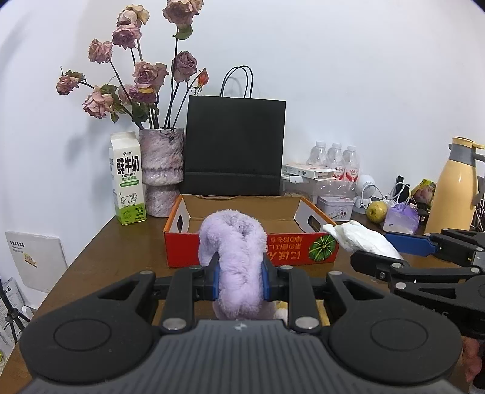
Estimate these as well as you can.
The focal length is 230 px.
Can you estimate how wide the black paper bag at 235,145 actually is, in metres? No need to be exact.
0.25 m
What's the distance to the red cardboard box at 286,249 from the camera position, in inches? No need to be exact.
15 in
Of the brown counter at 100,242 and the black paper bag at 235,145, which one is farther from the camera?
the black paper bag
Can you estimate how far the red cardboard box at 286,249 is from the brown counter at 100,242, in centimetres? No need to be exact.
40 cm
